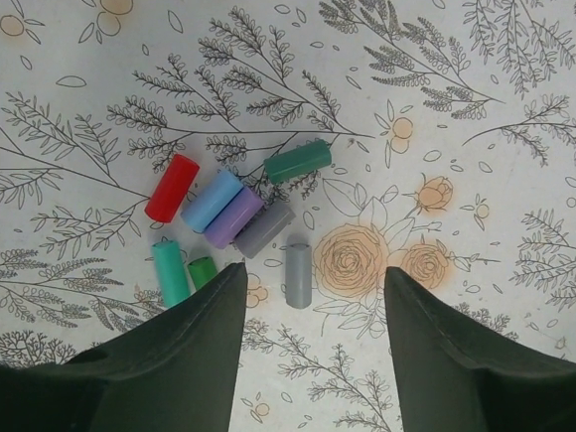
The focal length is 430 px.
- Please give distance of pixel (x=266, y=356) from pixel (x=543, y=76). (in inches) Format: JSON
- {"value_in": 8.1}
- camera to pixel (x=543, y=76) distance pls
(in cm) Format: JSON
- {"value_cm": 21.1}
